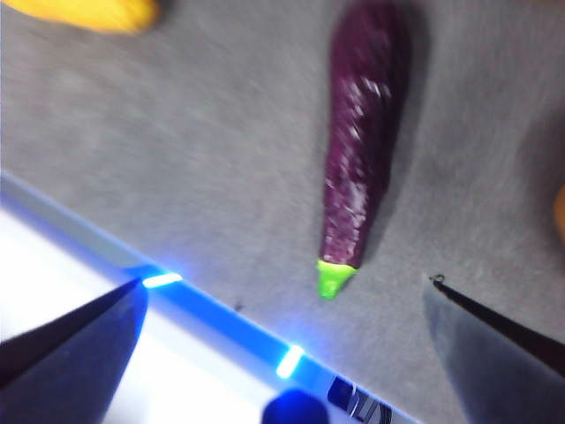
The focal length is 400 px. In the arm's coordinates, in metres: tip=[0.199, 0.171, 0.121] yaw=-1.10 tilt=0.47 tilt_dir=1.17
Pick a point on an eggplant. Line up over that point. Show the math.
Eggplant: pixel (369, 56)
Going straight down, the gripper lands at: (338, 255)
Gap right in the picture ≈ 0.018 m
Gap up in the picture ≈ 0.101 m
Picture right, in the arm's axes = (cos(yaw), sin(yaw)) = (cos(-1.10), sin(-1.10)) = (0.454, -0.891)
Picture up, in the arm's axes = (-sin(yaw), cos(yaw)) = (0.891, 0.454)
Move = gap right × picture right + gap up × picture up = 0.018 × (0.454, -0.891) + 0.101 × (0.891, 0.454) = (0.098, 0.030) m
Goal = tip + move = (0.199, 0.171) + (0.098, 0.030) = (0.297, 0.201) m
Length of the move = √(0.098² + 0.030²) = 0.102 m
Already lined up (within 0.02 m)? 0.102 ≥ 0.02, so no
